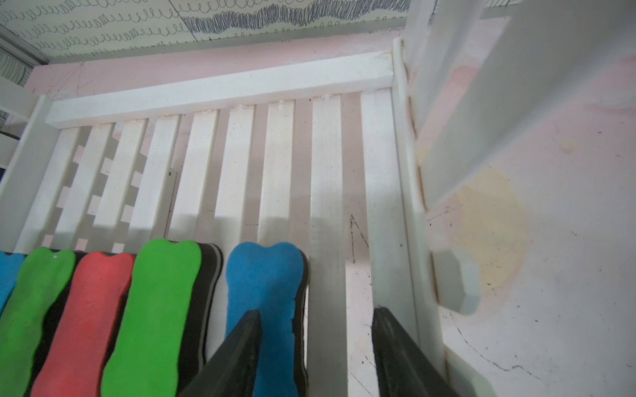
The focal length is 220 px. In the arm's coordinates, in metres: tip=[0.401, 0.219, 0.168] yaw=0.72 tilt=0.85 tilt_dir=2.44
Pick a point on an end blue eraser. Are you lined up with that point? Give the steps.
End blue eraser: at (261, 274)
Where the gripper would land if lowered vertically: (321, 316)
Offset right in the image ~ -0.024 m
Offset up in the image ~ 0.017 m
Image right, in the arm's axes = (cos(yaw), sin(yaw)) = (cos(0.72), sin(0.72)) = (0.752, 0.659)
Image up, in the arm's axes = (-sin(yaw), cos(yaw)) = (-0.659, 0.752)
Move = offset right * image right + offset up * image up = -0.024 * (0.752, 0.659) + 0.017 * (-0.659, 0.752) = (-0.029, -0.003) m
New position = tip + move = (0.401, 0.219) + (-0.029, -0.003) = (0.372, 0.216) m
Length of the move = sqrt((-0.029)**2 + (-0.003)**2) = 0.029 m
Lined up (within 0.02 m)? 0.029 >= 0.02, so no
